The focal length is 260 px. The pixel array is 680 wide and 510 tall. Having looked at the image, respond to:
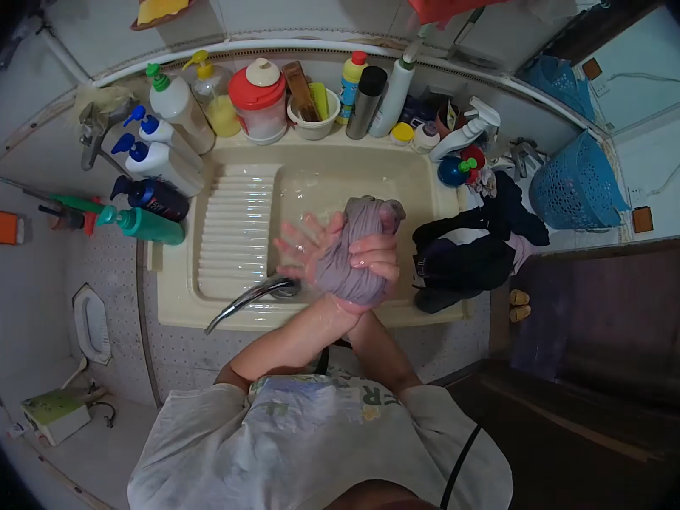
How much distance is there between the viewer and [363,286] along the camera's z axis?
0.882 feet

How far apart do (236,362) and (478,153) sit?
0.791 meters

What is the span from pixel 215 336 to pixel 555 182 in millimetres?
1679

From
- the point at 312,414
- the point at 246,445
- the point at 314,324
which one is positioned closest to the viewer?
the point at 246,445

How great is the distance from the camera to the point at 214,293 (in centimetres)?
57.5

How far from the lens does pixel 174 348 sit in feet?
3.858

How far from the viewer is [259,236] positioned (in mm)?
640

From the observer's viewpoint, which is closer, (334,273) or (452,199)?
(334,273)

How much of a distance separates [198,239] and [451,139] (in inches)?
26.52

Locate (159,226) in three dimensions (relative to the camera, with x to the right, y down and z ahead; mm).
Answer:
(-387, -59, 459)

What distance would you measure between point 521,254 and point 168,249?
3.422 feet

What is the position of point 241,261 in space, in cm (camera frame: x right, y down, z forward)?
(-24.4, 1.7, 61.6)

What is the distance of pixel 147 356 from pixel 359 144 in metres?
1.518

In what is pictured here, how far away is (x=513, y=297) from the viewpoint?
1.440 m

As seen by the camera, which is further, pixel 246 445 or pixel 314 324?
pixel 314 324

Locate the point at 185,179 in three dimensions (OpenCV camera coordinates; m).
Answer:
(-0.350, -0.168, 0.497)

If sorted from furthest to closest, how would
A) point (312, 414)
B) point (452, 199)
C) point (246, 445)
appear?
point (452, 199) > point (312, 414) > point (246, 445)

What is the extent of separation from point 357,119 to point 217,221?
1.423 feet

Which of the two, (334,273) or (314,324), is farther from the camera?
(314,324)

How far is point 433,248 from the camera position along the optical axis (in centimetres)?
54.4

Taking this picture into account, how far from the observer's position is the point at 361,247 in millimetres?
279

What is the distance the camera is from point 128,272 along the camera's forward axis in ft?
3.514

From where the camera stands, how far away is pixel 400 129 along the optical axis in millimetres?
610
